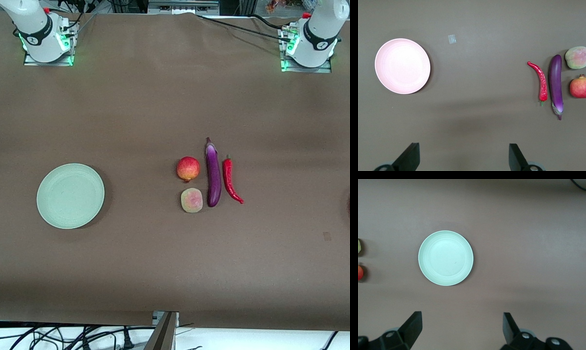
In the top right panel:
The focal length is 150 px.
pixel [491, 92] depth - 22.8 inches.
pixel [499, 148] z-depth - 23.8 inches.
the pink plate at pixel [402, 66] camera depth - 22.2 inches.
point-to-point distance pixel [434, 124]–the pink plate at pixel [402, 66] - 10.0 inches.
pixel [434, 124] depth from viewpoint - 23.4 inches.
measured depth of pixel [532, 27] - 21.7 inches.
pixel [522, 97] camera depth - 22.9 inches.
